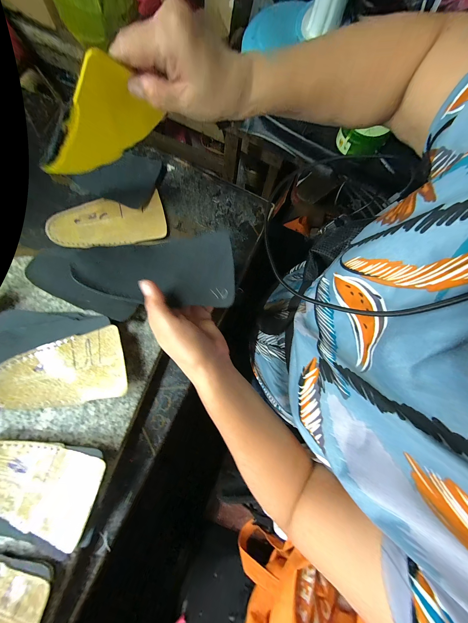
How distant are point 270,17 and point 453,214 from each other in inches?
26.28

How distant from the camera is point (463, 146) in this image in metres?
0.17

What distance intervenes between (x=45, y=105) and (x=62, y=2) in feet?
1.24

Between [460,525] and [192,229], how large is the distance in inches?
14.68

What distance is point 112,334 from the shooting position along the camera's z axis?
9.60 inches

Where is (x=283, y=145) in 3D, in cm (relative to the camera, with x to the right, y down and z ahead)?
(12.4, -41.6, 51.1)

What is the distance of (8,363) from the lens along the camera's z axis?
23.1 cm

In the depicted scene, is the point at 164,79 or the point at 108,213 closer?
the point at 164,79

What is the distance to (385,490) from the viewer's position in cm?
14.3

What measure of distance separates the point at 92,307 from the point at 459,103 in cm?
40.5

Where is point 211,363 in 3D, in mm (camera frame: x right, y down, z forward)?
(-23, 53, 205)

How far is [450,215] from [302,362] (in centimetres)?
17.9

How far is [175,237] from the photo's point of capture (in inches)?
12.29

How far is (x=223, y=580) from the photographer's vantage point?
1.336ft

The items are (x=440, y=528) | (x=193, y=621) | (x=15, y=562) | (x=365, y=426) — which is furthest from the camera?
(x=193, y=621)

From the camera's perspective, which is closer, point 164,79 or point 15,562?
point 164,79

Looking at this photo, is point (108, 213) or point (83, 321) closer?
point (83, 321)

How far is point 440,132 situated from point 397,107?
95 mm

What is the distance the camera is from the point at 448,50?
0.19 metres

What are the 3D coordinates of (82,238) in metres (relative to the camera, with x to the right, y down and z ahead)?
(-0.225, -0.108, 0.302)

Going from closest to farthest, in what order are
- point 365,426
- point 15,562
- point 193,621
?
point 365,426 < point 15,562 < point 193,621

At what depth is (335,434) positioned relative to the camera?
0.617ft

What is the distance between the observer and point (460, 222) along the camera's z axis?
0.486ft
